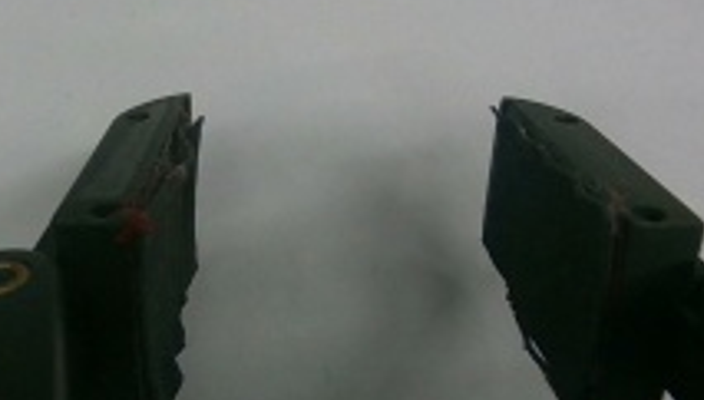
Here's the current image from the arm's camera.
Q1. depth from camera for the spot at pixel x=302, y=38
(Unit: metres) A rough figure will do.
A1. It's about 0.14m away.

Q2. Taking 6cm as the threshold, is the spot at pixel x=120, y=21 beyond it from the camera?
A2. Yes.

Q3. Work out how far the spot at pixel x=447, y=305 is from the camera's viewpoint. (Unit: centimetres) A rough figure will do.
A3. Roughly 12cm from the viewpoint.

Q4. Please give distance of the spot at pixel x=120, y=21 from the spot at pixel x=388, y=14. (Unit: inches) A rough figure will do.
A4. Best guess: 2in.

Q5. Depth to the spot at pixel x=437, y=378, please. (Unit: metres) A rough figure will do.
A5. Roughly 0.11m.

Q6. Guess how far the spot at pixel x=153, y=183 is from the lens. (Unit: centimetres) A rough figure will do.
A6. It's about 8cm away.

